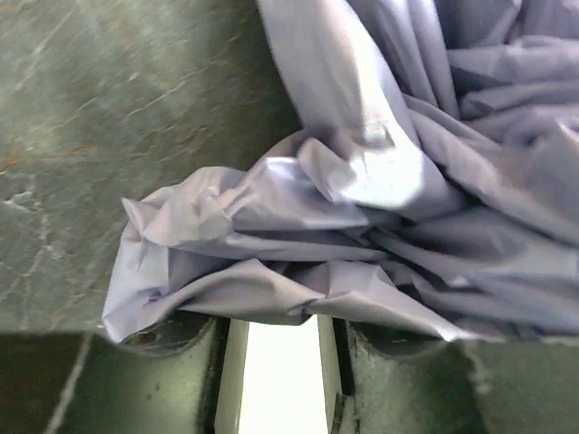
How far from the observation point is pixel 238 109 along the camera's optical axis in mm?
156

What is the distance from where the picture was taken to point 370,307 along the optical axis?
8.6 centimetres

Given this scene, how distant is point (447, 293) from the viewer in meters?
0.106

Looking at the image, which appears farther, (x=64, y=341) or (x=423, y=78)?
(x=423, y=78)

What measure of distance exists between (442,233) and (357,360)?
0.057m

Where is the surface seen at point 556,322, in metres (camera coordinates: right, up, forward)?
(0.070, -0.028, 0.099)

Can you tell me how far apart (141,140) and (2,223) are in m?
0.047

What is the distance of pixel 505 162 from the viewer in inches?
4.32

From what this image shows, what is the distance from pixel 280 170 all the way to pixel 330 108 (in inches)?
0.93

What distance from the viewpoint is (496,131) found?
4.81 inches

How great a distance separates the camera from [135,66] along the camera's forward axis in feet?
0.398

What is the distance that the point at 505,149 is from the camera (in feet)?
0.374

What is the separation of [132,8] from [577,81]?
0.459ft

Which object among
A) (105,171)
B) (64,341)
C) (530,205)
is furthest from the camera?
(105,171)

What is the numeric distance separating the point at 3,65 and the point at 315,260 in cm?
9.4

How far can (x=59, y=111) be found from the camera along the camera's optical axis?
0.350ft

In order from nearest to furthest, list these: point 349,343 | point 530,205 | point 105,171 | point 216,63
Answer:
point 349,343 → point 530,205 → point 105,171 → point 216,63

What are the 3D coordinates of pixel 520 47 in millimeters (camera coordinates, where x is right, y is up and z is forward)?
(82, 60, 134)

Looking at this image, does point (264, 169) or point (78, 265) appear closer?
point (264, 169)

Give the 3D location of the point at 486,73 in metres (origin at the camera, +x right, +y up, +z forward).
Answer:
(0.070, 0.051, 0.135)

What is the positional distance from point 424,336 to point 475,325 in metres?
0.036

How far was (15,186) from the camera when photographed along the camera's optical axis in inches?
3.99

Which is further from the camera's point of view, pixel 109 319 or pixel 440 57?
pixel 440 57
